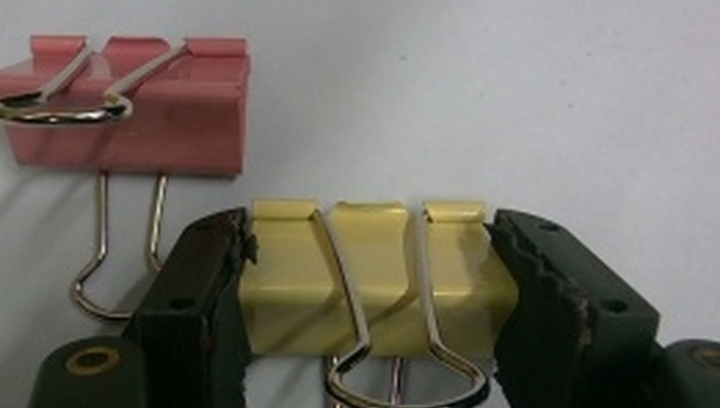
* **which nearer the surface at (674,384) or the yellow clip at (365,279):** surface at (674,384)
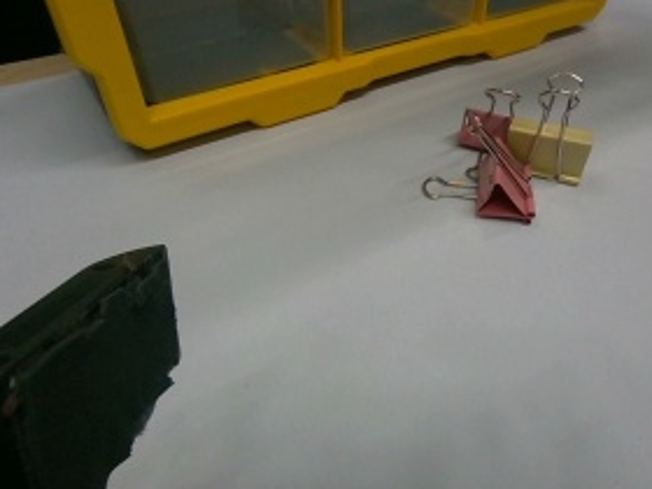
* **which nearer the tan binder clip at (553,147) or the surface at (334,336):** surface at (334,336)
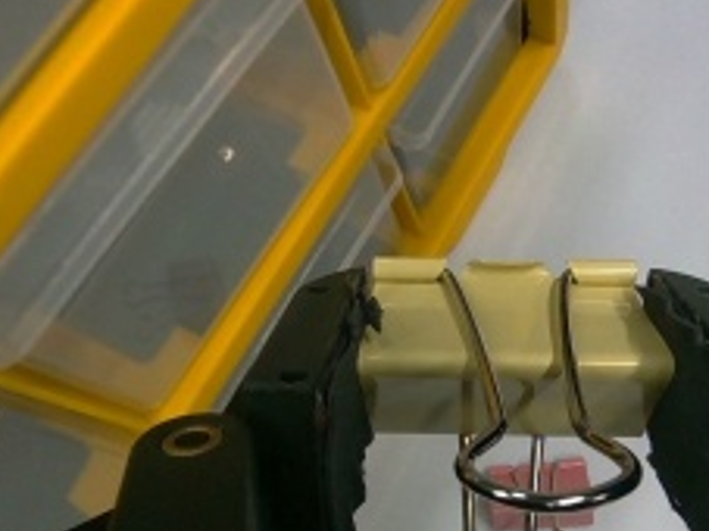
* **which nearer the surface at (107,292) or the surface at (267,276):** surface at (107,292)
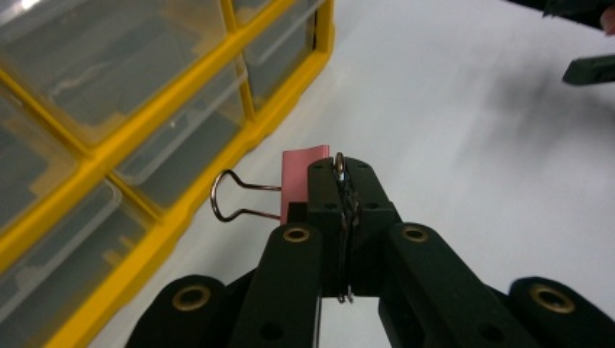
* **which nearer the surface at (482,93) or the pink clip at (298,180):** pink clip at (298,180)
